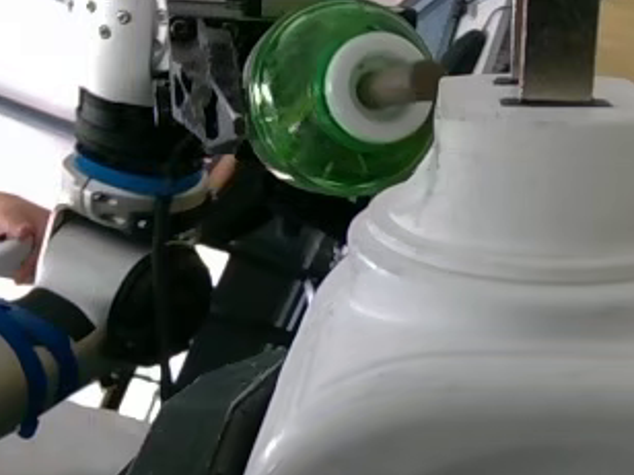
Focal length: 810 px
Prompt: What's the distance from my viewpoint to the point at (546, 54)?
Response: Estimated at 7.1 cm.

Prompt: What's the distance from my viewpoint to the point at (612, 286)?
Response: Estimated at 6.2 cm.

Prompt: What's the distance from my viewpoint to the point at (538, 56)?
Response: Estimated at 7.1 cm.

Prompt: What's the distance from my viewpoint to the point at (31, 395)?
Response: Estimated at 35.6 cm.

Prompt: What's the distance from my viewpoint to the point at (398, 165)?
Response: Estimated at 17.9 cm.

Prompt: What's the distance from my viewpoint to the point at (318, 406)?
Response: Estimated at 6.3 cm.

